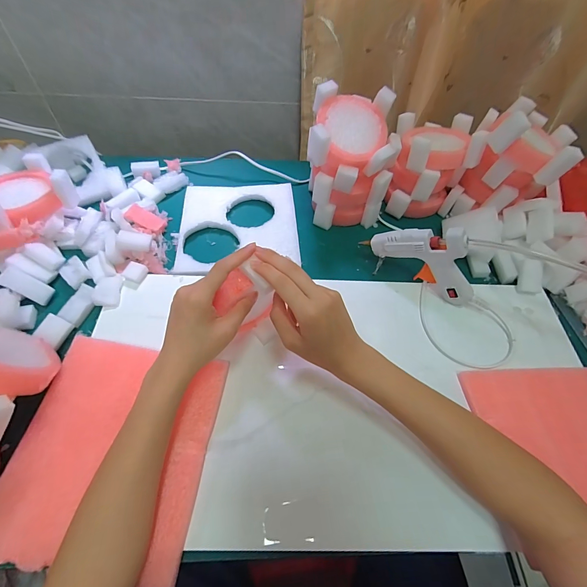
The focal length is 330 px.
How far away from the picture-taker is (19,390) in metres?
0.302

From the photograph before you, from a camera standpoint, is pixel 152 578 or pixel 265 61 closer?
pixel 152 578

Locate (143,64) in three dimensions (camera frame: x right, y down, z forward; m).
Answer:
(-0.276, -0.421, 0.603)

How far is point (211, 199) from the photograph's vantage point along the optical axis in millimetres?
530

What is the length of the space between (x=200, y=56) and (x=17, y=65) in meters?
0.338

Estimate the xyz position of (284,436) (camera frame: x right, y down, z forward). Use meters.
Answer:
(-0.009, 0.149, 0.343)

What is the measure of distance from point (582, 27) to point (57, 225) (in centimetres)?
86.8

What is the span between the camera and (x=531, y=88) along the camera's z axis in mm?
620

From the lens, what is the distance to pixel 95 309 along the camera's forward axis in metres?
0.422

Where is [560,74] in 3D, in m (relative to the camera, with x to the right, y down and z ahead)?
(0.475, -0.388, 0.582)

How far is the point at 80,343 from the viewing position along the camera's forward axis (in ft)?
1.165

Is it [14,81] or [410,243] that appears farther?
[14,81]

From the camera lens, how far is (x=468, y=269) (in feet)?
1.592

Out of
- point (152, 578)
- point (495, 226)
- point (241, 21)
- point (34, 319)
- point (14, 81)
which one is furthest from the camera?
point (14, 81)

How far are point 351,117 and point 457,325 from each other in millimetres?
310

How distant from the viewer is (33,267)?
42.2cm

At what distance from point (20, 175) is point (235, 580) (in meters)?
0.623

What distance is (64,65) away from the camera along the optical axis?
1.994ft

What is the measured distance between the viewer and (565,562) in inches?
9.25

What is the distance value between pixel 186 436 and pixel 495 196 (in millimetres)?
529

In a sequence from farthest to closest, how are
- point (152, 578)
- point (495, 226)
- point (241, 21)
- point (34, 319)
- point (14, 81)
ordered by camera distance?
1. point (14, 81)
2. point (241, 21)
3. point (495, 226)
4. point (34, 319)
5. point (152, 578)

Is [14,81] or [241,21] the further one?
[14,81]

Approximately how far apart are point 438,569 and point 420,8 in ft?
2.706
